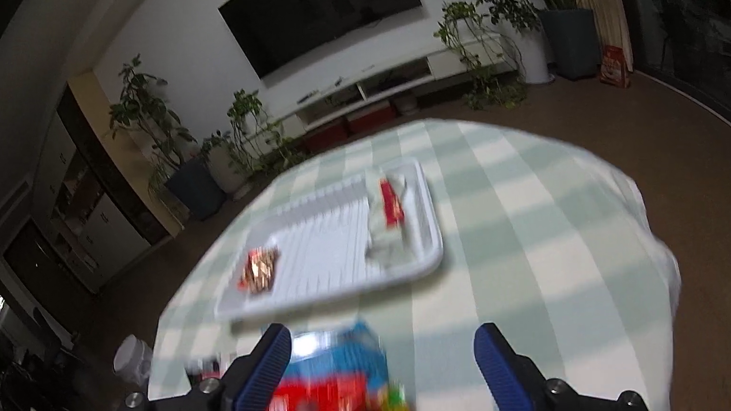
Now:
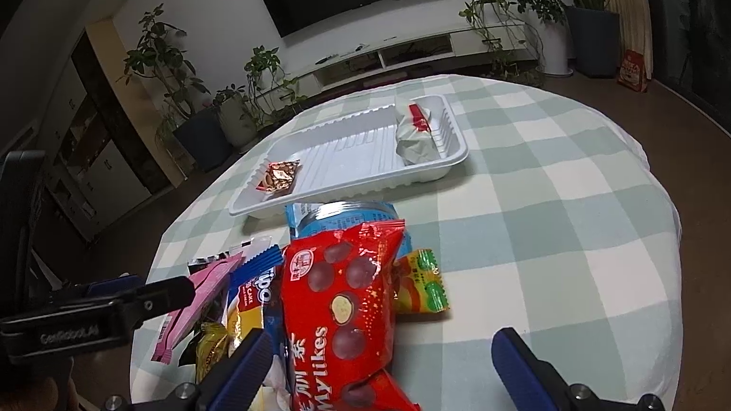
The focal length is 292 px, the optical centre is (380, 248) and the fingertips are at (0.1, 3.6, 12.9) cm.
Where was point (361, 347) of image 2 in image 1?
out of view
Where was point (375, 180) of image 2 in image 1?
[348, 290]
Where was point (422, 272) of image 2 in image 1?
[392, 409]
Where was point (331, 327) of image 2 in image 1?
out of view
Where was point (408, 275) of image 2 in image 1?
out of view
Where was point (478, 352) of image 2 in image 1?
out of view
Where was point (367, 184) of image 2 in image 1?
[341, 294]
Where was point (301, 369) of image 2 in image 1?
out of view
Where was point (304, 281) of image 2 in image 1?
out of view
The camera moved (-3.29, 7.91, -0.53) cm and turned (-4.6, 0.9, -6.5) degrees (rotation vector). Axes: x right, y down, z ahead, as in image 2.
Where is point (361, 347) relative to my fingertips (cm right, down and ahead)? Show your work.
Same point in image 1: out of view, so can't triangulate
Depth by eye ≈ 13.7 cm
Right of the camera ≈ -1.0 cm
Down from the camera ≈ 4.8 cm
Offset = (right, down, depth) - fingertips = (-1.0, 4.8, 13.7) - (0.1, 3.6, 12.9) = (-1.1, 1.2, 0.8) cm
Is that point where the fingertips would close? maybe
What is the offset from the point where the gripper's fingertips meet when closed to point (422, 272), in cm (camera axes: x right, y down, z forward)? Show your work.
Same point in image 1: (392, 409)
Lens distortion: too large to triangulate
Depth by eye ≈ 18.2 cm
Right of the camera = (x - centre x) × depth / focal length = (422 - 380) × 18.2 / 292 = 2.6 cm
Down from the camera = (y - centre y) × depth / focal length = (272 - 248) × 18.2 / 292 = 1.5 cm
Offset = (right, down, depth) - fingertips = (2.6, 1.5, 18.2) - (0.1, 3.6, 12.9) = (2.5, -2.1, 5.3) cm
Is that point where the fingertips would close? no
